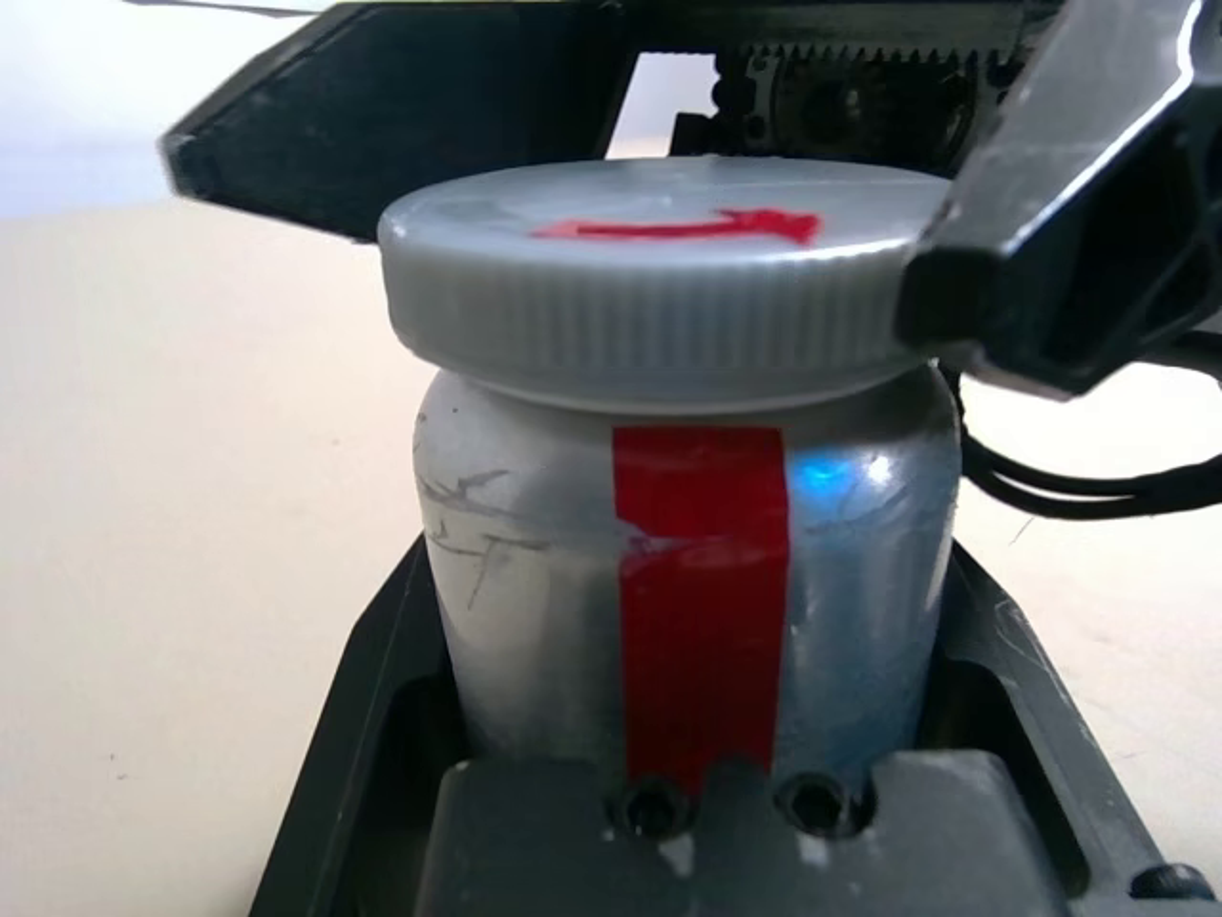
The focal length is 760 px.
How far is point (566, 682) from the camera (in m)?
0.073
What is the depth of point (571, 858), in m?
0.058
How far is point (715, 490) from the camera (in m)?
0.065
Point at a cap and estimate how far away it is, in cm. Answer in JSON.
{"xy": [707, 285], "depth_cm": 5.7}
